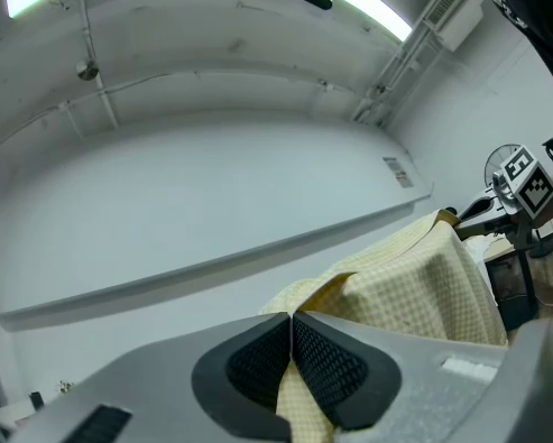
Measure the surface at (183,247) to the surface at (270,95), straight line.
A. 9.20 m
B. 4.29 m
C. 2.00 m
C. 2.00 m
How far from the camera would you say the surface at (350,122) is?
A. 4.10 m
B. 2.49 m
B. 2.49 m
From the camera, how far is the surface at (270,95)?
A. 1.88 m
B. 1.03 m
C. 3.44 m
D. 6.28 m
A. 1.88 m
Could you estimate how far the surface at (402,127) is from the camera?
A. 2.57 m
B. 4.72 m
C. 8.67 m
A. 2.57 m
